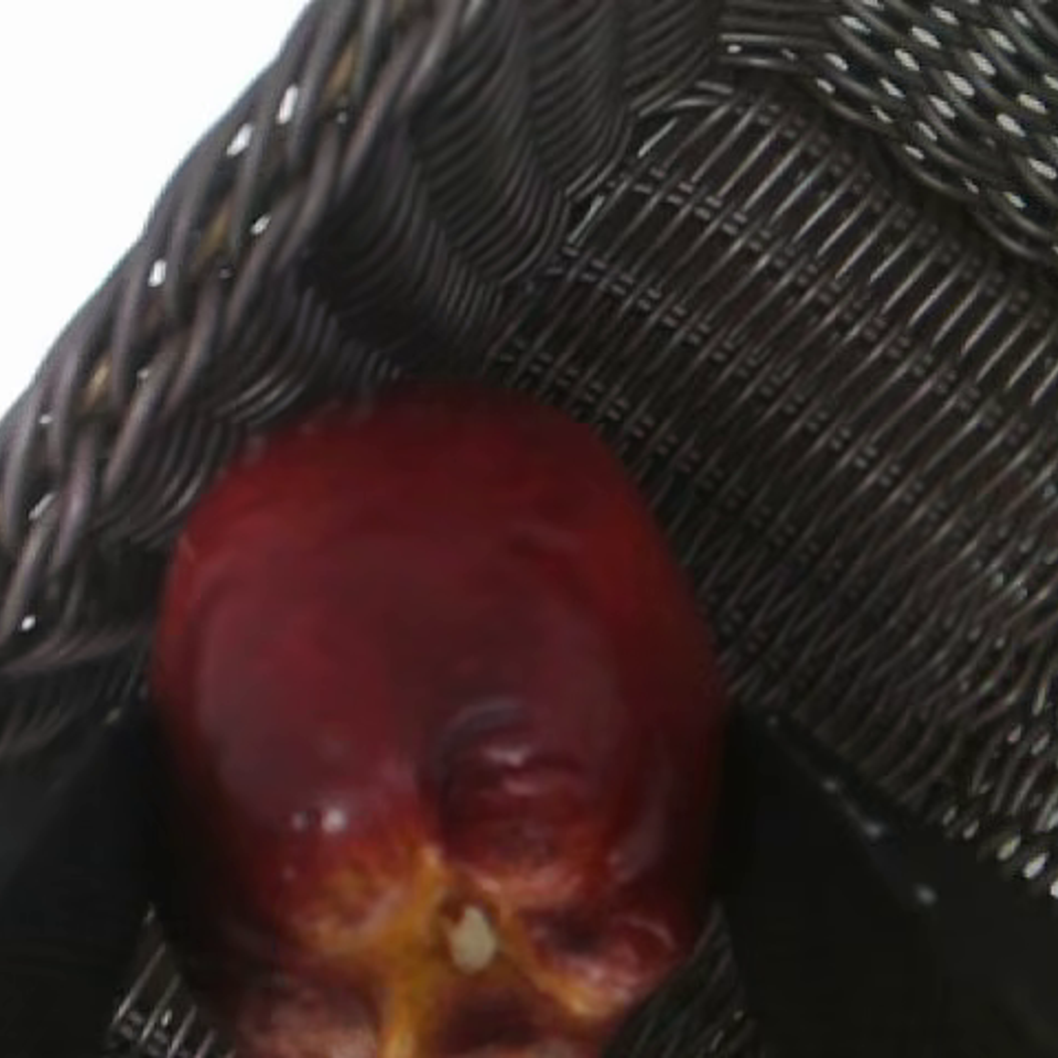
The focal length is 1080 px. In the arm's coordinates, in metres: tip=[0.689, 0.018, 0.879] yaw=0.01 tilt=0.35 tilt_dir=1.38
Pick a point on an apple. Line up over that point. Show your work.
Apple: at (435, 684)
Spot straight below the gripper: (432, 778)
Error right in the picture ~ -0.002 m
Error up in the picture ~ 0.015 m
Picture right, in the arm's axes = (cos(yaw), sin(yaw)) = (cos(0.01), sin(0.01)) = (1.000, 0.010)
Picture up, in the arm's axes = (-sin(yaw), cos(yaw)) = (-0.010, 1.000)
Move = error right * picture right + error up * picture up = -0.002 * (1.000, 0.010) + 0.015 * (-0.010, 1.000) = (-0.002, 0.015) m
Goal = tip + move = (0.689, 0.018) + (-0.002, 0.015) = (0.687, 0.033) m
Length of the move = sqrt((-0.002)**2 + 0.015**2) = 0.015 m
Already lined up (within 0.02 m)? 0.015 < 0.02, so yes
